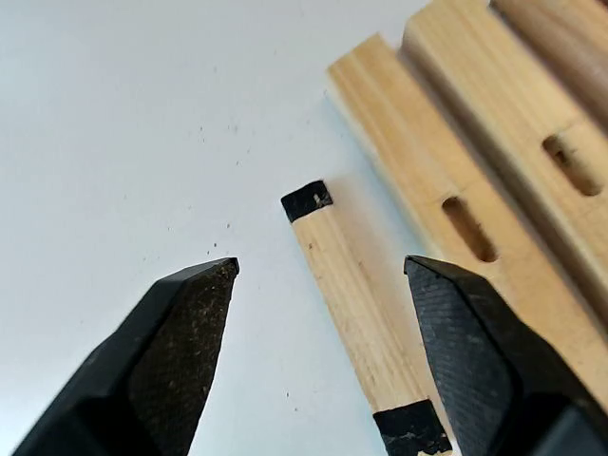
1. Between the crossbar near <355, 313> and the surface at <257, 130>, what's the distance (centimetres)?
Roughly 12.3 centimetres
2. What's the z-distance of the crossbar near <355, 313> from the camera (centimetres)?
Roughly 13.4 centimetres
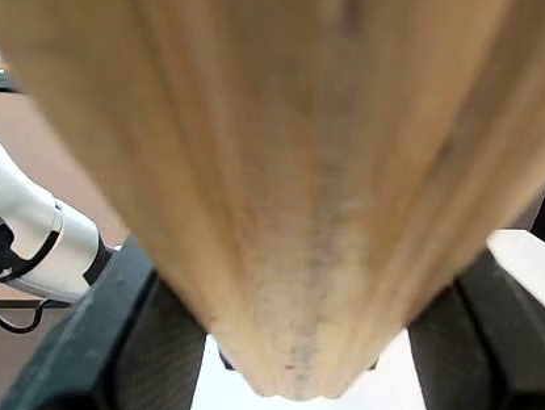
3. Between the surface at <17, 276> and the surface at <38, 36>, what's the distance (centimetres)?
Roughly 36.7 centimetres
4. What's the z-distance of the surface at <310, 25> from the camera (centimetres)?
Roughly 4.2 centimetres
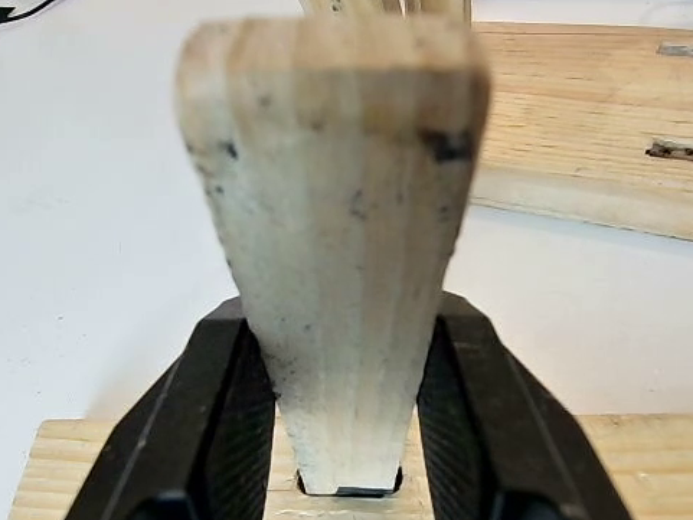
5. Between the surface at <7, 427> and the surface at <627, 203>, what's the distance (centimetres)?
Roughly 23.8 centimetres
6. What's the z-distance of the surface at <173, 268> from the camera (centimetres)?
Roughly 18.6 centimetres
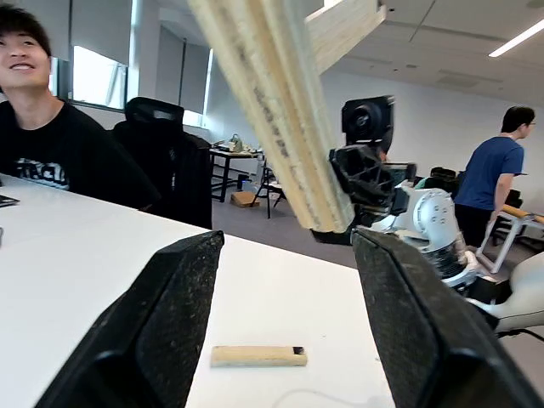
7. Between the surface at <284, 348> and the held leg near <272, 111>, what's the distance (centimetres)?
Roughly 32.9 centimetres
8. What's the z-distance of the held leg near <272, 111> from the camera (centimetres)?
Roughly 14.5 centimetres
